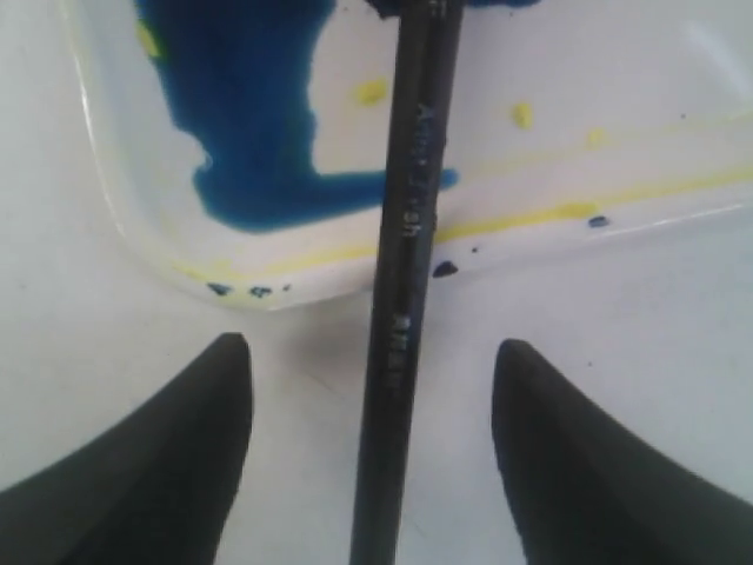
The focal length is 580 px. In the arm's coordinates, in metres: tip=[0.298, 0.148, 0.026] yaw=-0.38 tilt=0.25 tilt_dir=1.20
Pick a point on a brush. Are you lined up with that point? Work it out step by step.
Brush: at (406, 260)
Where the gripper would land: (372, 411)
Offset right in the picture: about 0.005 m
Offset up in the picture: about 0.033 m
Picture right, in the arm's axes = (cos(yaw), sin(yaw)) = (cos(-0.38), sin(-0.38)) = (0.929, -0.371)
Picture up, in the arm's axes = (-sin(yaw), cos(yaw)) = (0.371, 0.929)
Move = offset right * picture right + offset up * picture up = 0.005 * (0.929, -0.371) + 0.033 * (0.371, 0.929) = (0.017, 0.029) m
Goal = tip + move = (0.298, 0.148) + (0.017, 0.029) = (0.315, 0.177) m
Length of the move = sqrt(0.017^2 + 0.029^2) = 0.034 m
Lined up (within 0.02 m)? 0.034 >= 0.02, so no
